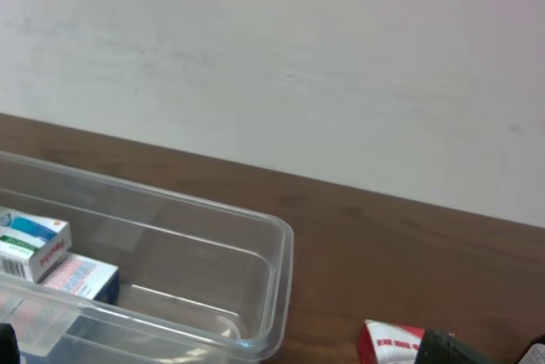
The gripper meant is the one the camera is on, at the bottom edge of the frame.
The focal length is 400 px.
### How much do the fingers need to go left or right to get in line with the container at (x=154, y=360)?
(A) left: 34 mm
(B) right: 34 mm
(A)

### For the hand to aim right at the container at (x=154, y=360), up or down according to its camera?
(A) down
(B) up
(A)

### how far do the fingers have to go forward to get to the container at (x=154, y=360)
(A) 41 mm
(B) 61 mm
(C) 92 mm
(C)

